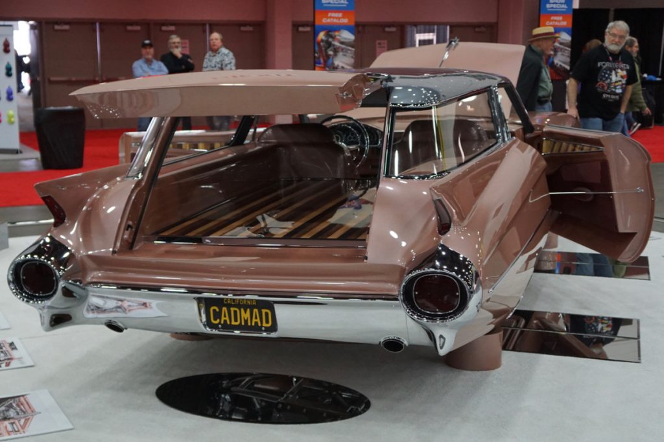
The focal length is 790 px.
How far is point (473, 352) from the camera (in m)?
3.51
